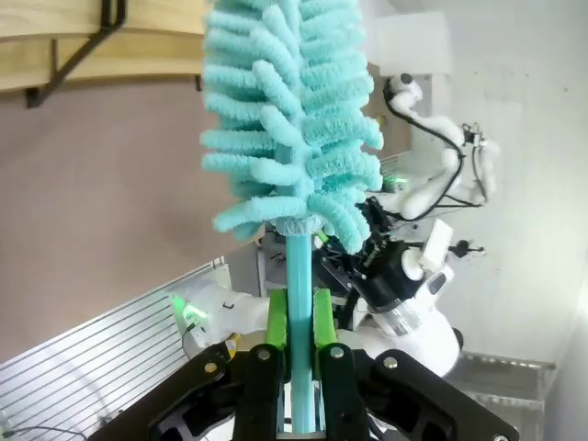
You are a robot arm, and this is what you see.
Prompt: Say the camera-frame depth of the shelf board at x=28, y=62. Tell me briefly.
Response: It's 29.2 cm away.

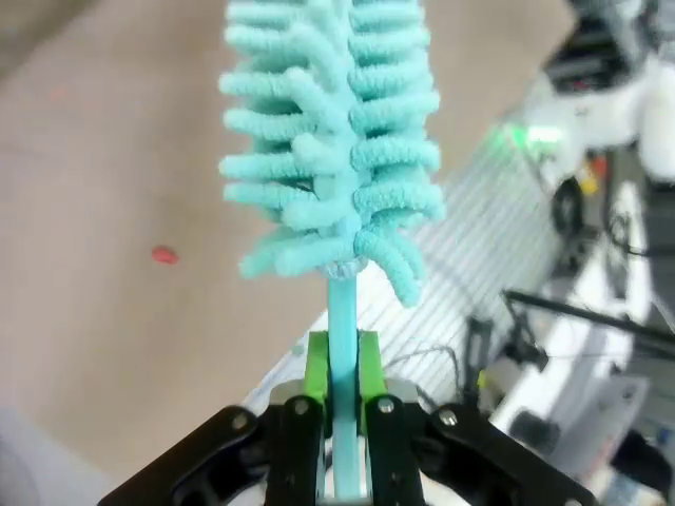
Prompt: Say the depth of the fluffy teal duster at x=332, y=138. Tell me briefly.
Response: It's 9.8 cm away.

